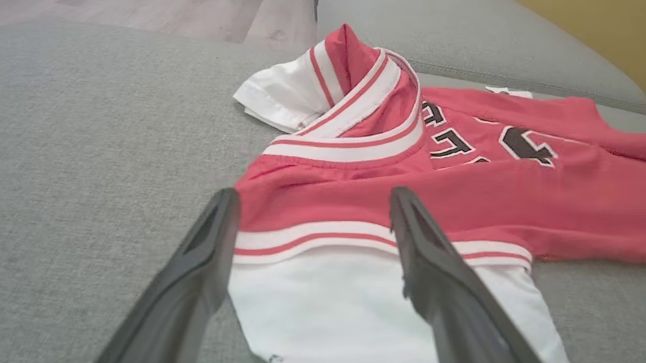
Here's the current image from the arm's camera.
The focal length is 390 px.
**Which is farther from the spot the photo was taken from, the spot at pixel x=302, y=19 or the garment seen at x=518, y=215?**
the spot at pixel x=302, y=19

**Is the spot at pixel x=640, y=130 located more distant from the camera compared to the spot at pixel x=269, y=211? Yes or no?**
yes

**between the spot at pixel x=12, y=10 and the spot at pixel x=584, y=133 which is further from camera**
the spot at pixel x=12, y=10

